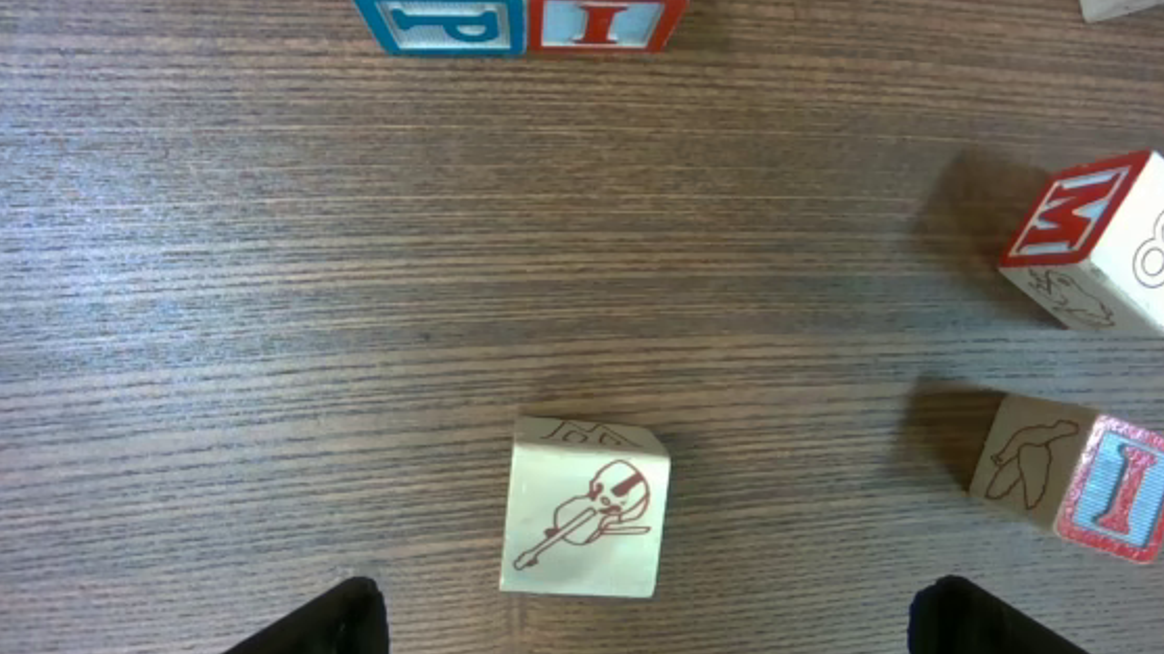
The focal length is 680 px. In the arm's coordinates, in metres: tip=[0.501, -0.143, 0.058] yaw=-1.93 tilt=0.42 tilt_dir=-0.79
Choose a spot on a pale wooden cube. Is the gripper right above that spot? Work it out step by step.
Pale wooden cube: at (1081, 473)
Going straight down, the gripper lands at: (624, 538)
Offset right in the image ≈ 0.101 m
Offset up in the image ≈ 0.008 m
Image right, in the arm's axes = (cos(yaw), sin(yaw)) = (cos(-1.93), sin(-1.93)) = (-0.352, -0.936)
Image up, in the arm's axes = (-sin(yaw), cos(yaw)) = (0.936, -0.352)
Move = offset right * image right + offset up * image up = 0.101 * (-0.352, -0.936) + 0.008 * (0.936, -0.352) = (-0.028, -0.097) m
Goal = tip + move = (0.501, -0.143) + (-0.028, -0.097) = (0.473, -0.240) m
Length of the move = sqrt((-0.028)^2 + (-0.097)^2) = 0.101 m
Lined up (within 0.02 m)? 0.101 >= 0.02, so no
